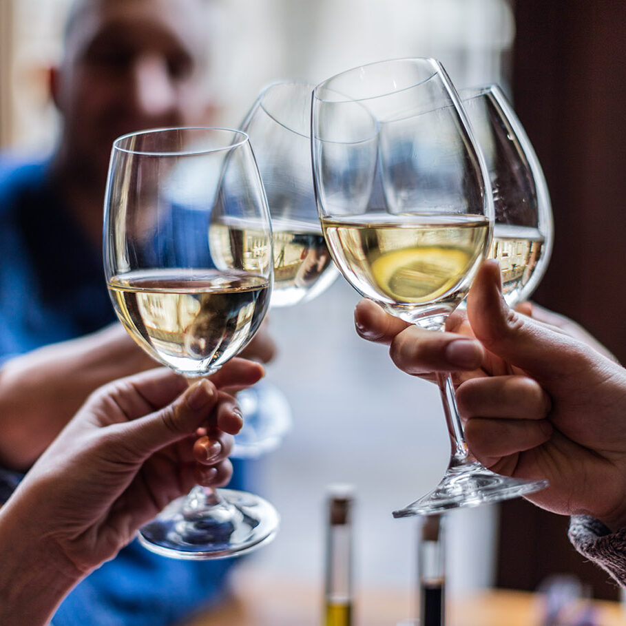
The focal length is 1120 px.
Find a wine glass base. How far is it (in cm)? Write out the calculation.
Pixel: (469, 491)
Endpoints: (393, 512), (546, 480)
Apparent span = sqrt((546 - 393)^2 + (512 - 480)^2) = 156 px
Actual span ≈ 7.0 cm
Distance from the camera = focal length * actual span / apparent span = 1120 * 7.0 / 156 = 50.3 cm
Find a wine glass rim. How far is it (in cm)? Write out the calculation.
Pixel: (182, 152)
Endpoints: (113, 144), (248, 138)
Apparent span = sqrt((248 - 113)^2 + (144 - 138)^2) = 135 px
Actual span ≈ 6.3 cm
Distance from the camera = focal length * actual span / apparent span = 1120 * 6.3 / 135 = 52.3 cm
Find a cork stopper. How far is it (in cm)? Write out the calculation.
Pixel: (339, 504)
Endpoints: (338, 525), (341, 485)
Apparent span = sqrt((341 - 338)^2 + (525 - 485)^2) = 40 px
Actual span ≈ 2.5 cm
Distance from the camera = focal length * actual span / apparent span = 1120 * 2.5 / 40 = 70.0 cm
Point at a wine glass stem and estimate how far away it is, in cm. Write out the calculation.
Pixel: (451, 406)
Endpoints: (433, 317), (462, 464)
Apparent span = sqrt((462 - 433)^2 + (464 - 317)^2) = 150 px
Actual span ≈ 7.1 cm
Distance from the camera = focal length * actual span / apparent span = 1120 * 7.1 / 150 = 53.0 cm
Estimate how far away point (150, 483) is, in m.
0.640
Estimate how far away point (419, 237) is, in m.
0.481
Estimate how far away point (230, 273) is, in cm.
52.2
